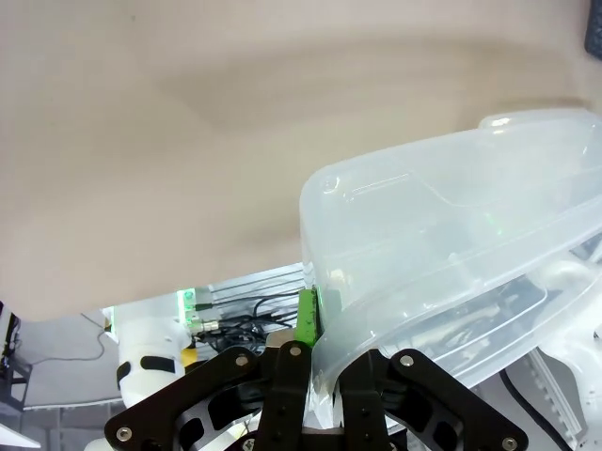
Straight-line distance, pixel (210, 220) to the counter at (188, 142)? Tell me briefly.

About 100 mm, straight-line.

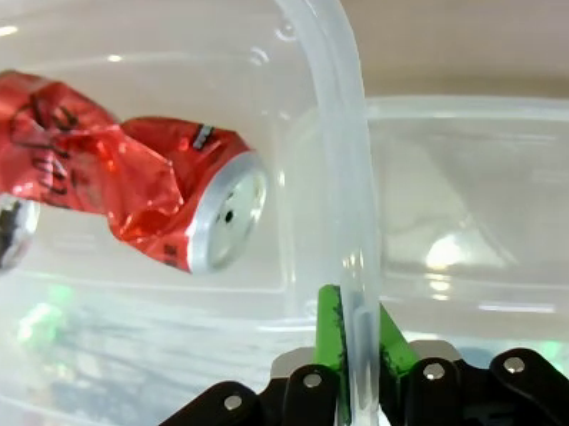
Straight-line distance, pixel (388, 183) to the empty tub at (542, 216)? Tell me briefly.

About 114 mm, straight-line.

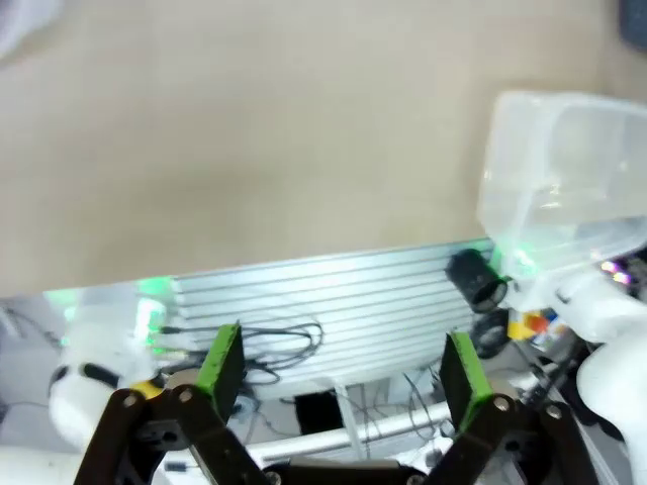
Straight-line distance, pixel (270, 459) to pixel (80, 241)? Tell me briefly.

About 628 mm, straight-line.

